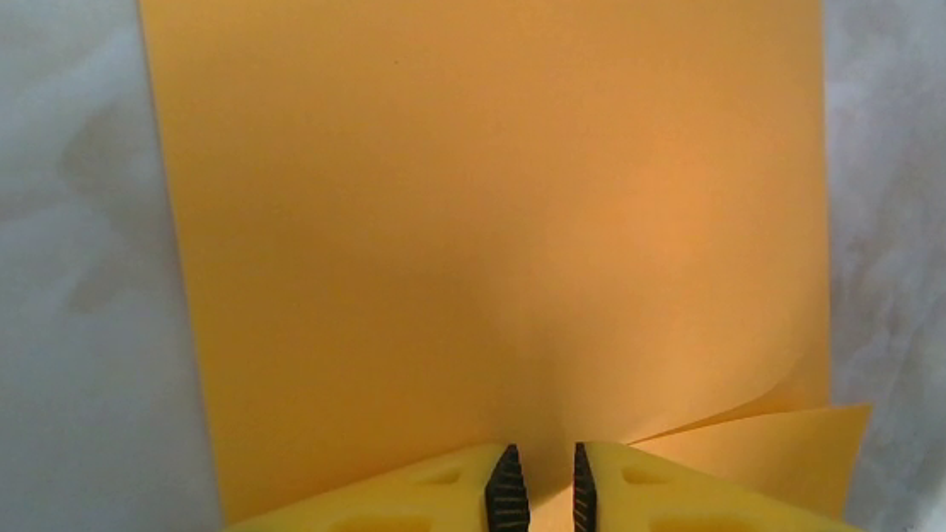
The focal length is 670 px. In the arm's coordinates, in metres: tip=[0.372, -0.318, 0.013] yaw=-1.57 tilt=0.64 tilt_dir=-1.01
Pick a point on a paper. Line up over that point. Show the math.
Paper: pixel (495, 156)
Where the gripper would land: (534, 467)
Gap right in the image ~ -0.007 m
Gap up in the image ~ 0.044 m
Image right, in the arm's axes = (cos(yaw), sin(yaw)) = (cos(-1.57), sin(-1.57)) = (0.001, -1.000)
Image up, in the arm's axes = (-sin(yaw), cos(yaw)) = (1.000, 0.001)
Move = gap right * image right + gap up * image up = -0.007 * (0.001, -1.000) + 0.044 * (1.000, 0.001) = (0.044, 0.007) m
Target = tip + move = (0.372, -0.318) + (0.044, 0.007) = (0.416, -0.311) m
Length of the move = sqrt(0.044**2 + 0.007**2) = 0.045 m
Lined up before moving (within 0.02 m)? 0.045 >= 0.02, so no
